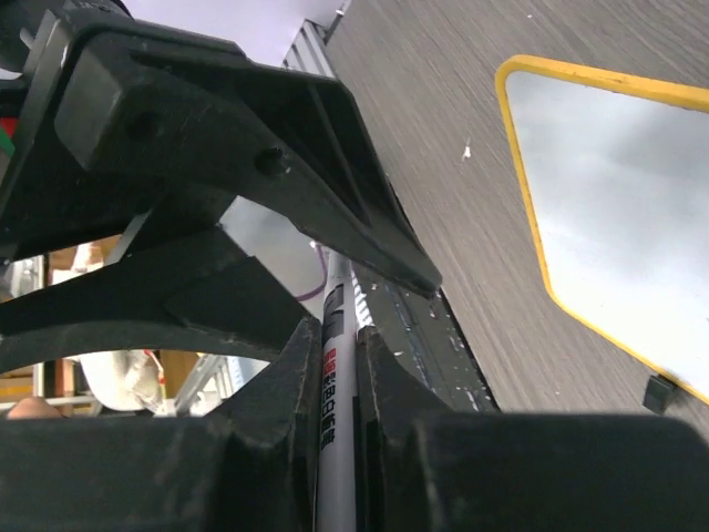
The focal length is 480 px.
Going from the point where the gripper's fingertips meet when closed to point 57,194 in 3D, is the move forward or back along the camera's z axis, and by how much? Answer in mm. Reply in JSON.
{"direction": "back", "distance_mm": 34}

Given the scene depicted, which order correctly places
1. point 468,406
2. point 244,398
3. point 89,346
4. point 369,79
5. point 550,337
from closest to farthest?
point 244,398, point 89,346, point 550,337, point 468,406, point 369,79

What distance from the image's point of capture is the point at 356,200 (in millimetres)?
151

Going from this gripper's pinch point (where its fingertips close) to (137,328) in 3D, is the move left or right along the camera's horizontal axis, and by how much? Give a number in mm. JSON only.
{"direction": "left", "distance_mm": 63}

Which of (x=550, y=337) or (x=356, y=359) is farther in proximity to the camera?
(x=550, y=337)

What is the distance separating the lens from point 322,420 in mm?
102

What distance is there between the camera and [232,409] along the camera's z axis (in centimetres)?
7.9

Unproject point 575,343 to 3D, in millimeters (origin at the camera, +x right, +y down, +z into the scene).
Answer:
(173, 60, 374)

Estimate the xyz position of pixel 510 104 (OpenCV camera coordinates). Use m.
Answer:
(0.078, -0.080, 0.239)

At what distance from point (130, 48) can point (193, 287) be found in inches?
3.55

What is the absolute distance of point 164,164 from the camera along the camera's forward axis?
0.338ft

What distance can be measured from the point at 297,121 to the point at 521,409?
0.347 m

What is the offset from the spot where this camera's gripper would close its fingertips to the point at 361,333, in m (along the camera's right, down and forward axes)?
(0.006, -0.002, -0.020)

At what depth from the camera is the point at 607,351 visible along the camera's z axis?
354mm

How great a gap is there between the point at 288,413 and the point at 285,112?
10.1 centimetres

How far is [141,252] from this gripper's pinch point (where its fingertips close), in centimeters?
7.4

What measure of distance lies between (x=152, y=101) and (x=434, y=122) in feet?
1.490

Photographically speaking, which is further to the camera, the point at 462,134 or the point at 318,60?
the point at 318,60

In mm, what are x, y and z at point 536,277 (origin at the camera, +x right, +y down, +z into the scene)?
(154, 10, 404)

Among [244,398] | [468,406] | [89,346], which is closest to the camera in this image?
[244,398]

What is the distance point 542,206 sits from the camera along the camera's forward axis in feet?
0.920

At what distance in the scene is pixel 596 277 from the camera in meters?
0.285

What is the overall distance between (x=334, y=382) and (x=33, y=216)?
0.083 meters

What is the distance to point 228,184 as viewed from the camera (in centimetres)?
11.8

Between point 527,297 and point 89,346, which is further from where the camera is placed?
point 527,297

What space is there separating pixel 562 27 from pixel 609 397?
0.985 ft

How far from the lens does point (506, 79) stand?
229 mm
